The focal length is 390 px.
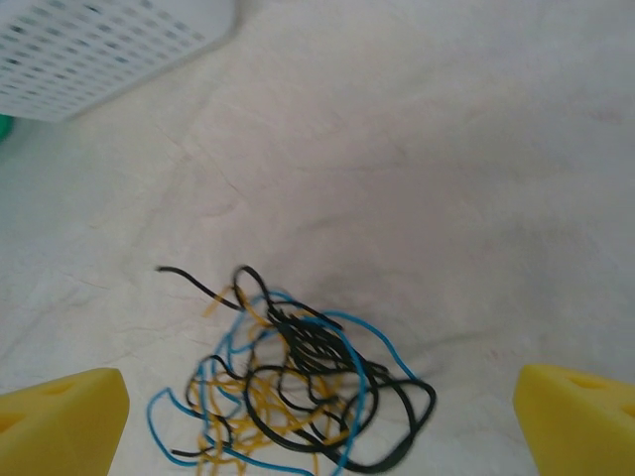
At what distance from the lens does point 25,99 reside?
26.8cm

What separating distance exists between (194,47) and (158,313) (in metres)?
0.173

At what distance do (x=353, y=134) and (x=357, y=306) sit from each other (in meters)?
0.089

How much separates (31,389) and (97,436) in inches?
0.67

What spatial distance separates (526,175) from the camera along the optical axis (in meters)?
0.163

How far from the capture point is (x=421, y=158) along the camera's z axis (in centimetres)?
18.5

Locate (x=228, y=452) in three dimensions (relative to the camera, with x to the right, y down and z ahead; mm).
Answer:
(-43, 109, 197)

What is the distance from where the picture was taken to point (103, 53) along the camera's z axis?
23.9cm

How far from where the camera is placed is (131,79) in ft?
0.910

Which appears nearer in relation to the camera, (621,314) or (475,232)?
(621,314)

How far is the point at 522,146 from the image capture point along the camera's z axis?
0.166m

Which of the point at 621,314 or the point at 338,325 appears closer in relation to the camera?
the point at 621,314

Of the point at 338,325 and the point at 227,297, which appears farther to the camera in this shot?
the point at 227,297

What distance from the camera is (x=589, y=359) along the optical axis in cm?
14.2

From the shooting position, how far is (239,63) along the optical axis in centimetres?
25.2

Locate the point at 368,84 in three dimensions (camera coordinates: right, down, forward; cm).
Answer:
(2.9, -8.2, 20.6)

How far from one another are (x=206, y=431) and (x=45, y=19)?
225 millimetres
